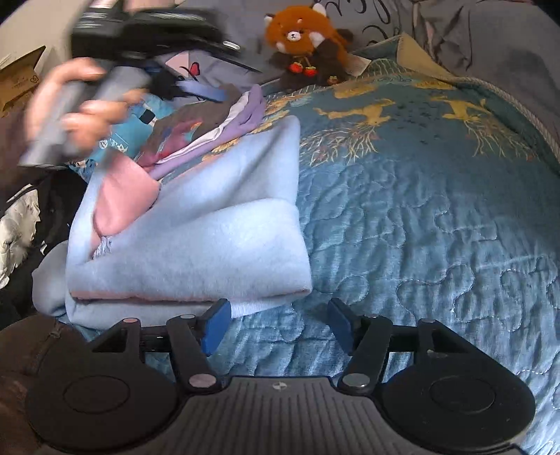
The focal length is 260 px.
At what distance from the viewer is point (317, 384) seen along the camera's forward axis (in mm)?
56

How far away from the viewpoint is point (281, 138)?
29.8 cm

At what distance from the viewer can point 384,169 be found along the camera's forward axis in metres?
0.22

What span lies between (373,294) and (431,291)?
37mm

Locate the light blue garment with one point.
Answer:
(196, 242)

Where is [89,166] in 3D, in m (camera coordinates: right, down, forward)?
(-0.631, -0.252, 0.652)

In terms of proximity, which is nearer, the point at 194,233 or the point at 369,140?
the point at 194,233

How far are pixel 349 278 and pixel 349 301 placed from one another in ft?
0.06

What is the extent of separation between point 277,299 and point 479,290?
134mm

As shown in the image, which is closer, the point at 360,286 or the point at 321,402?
the point at 321,402

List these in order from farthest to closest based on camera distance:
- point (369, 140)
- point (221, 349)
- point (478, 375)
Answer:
point (369, 140) > point (221, 349) > point (478, 375)

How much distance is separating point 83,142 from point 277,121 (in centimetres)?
33.3

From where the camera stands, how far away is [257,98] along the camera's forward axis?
0.51 m

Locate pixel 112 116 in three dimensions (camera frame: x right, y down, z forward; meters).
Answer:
(-0.159, -0.119, 0.183)

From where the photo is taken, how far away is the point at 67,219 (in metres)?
0.57

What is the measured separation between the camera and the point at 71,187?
731 mm

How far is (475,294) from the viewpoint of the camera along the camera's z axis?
4.81 inches

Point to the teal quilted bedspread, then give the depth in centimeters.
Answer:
[420, 216], 17.4 centimeters

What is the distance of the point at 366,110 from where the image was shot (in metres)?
0.33
